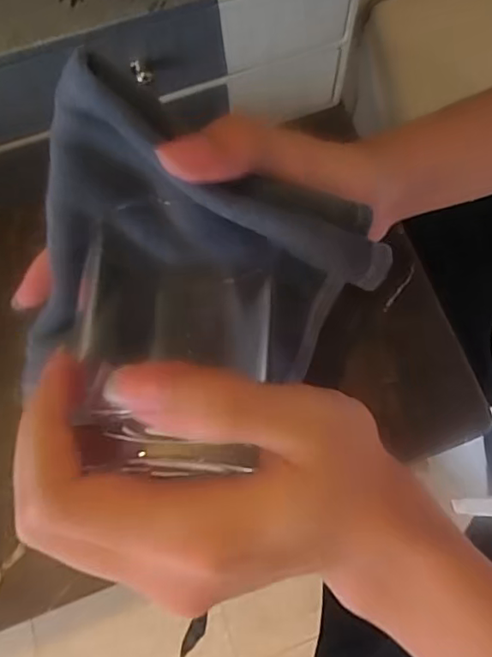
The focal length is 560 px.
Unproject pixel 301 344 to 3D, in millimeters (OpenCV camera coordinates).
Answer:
(26, 5, 257)

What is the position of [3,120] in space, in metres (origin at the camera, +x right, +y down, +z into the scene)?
(-0.129, -0.113, 0.297)

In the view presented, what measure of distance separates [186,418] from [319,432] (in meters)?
0.04

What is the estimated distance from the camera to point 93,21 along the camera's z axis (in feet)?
0.83

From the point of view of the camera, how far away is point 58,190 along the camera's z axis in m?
0.20

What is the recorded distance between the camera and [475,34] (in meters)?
0.59

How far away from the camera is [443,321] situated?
0.35 metres

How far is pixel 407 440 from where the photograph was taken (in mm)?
325

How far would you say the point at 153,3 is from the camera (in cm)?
25.4

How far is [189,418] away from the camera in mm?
156

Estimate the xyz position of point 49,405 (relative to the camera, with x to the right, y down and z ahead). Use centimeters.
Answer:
(-5.5, 2.0, 16.7)

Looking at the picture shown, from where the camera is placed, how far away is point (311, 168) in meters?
0.19

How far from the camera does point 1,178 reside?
0.34m
